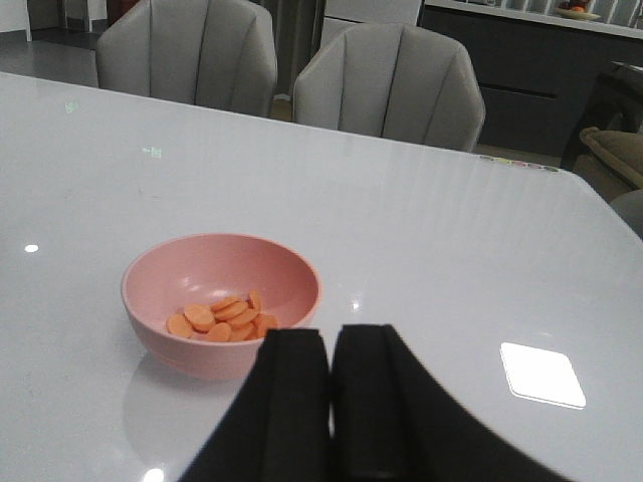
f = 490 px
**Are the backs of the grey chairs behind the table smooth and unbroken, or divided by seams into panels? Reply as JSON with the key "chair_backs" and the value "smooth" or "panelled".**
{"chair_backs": "panelled"}

**How far off is the bowl at (216, 302) from whoever took this picture?**
roughly 15.7 inches

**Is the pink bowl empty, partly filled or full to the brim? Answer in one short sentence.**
The pink bowl is partly filled.

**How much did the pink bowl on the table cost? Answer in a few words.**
Can't tell from the photo.

